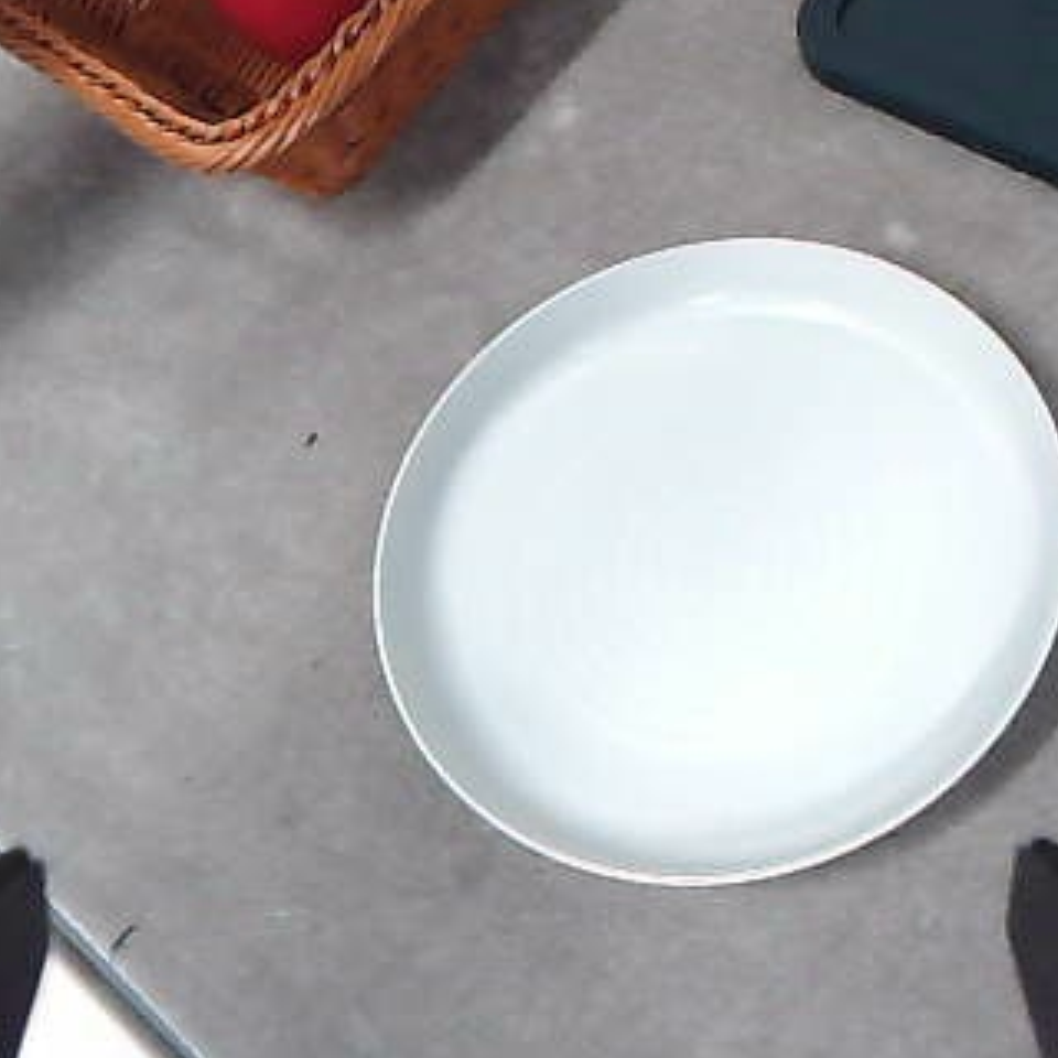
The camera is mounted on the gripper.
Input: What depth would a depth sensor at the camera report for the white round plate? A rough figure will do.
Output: 40 cm
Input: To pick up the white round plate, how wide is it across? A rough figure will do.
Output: 18 cm
